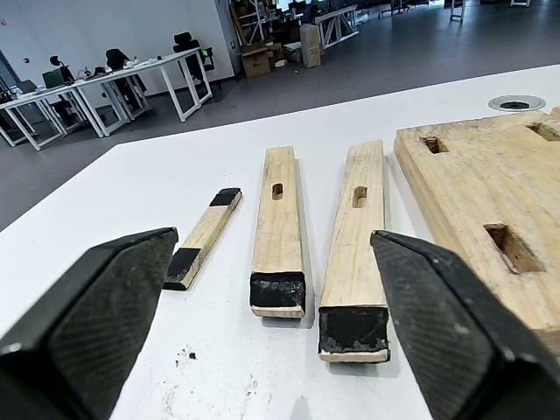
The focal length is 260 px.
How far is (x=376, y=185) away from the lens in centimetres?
22.1

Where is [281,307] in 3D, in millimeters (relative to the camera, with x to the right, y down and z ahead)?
(0, 49, 156)

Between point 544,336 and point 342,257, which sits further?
point 342,257

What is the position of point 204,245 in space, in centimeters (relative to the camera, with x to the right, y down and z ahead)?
(-6.6, 1.8, 22.6)

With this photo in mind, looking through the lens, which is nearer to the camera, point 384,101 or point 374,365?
point 374,365

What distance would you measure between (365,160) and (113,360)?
0.820 ft

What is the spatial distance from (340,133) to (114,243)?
355 millimetres

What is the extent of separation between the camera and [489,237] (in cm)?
15.1

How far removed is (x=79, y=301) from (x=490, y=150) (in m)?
0.28

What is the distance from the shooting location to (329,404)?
132 mm

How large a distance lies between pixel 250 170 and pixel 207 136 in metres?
0.19

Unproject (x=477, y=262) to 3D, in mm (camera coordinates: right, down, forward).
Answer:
(103, 20, 139)

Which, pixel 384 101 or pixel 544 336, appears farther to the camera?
pixel 384 101

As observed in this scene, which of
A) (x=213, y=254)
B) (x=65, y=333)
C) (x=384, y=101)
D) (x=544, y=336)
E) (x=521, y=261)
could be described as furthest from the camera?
(x=384, y=101)

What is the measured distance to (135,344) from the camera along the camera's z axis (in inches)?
2.80

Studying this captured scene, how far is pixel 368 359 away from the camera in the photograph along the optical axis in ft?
0.41

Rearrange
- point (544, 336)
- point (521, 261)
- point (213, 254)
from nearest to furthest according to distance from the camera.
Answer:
point (544, 336) → point (521, 261) → point (213, 254)

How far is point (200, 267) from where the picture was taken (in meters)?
0.23

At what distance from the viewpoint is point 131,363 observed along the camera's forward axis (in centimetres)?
7.0

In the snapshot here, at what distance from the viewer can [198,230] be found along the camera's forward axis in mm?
244

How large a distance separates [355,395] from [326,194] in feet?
0.59

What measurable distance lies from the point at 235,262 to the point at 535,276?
0.19 meters

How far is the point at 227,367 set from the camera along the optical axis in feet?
0.52
